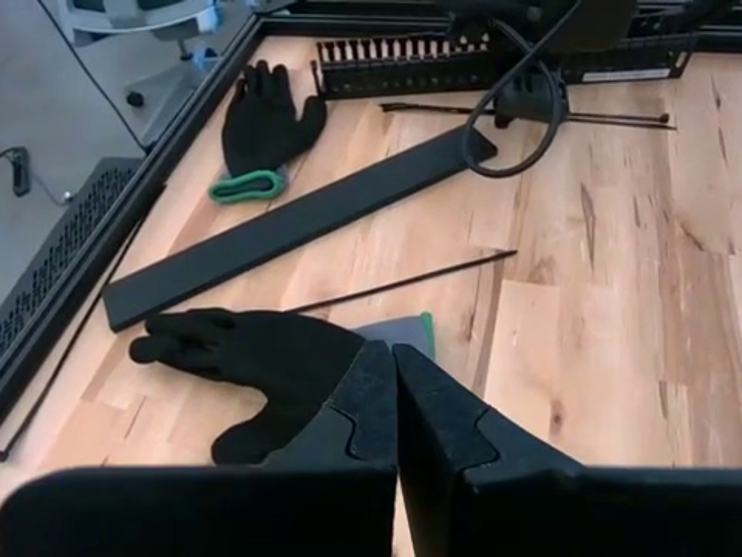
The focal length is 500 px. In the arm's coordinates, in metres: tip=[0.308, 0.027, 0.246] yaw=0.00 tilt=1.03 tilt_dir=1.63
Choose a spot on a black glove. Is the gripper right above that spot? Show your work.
Black glove: pixel (257, 355)
Spot straight below the gripper: below the picture
Error right in the picture ≈ -0.104 m
Error up in the picture ≈ 0.141 m
Picture right, in the arm's axes = (cos(yaw), sin(yaw)) = (cos(0.00), sin(0.00)) = (1.000, 0.000)
Picture up, in the arm's axes = (-sin(yaw), cos(yaw)) = (0.000, 1.000)
Move = error right × picture right + error up × picture up = -0.104 × (1.000, 0.000) + 0.141 × (0.000, 1.000) = (-0.104, 0.141) m
Goal = tip + move = (0.308, 0.027) + (-0.104, 0.141) = (0.204, 0.168) m
Length of the move = √((-0.104)² + 0.141²) = 0.175 m
Lined up (within 0.02 m)? 0.175 ≥ 0.02, so no
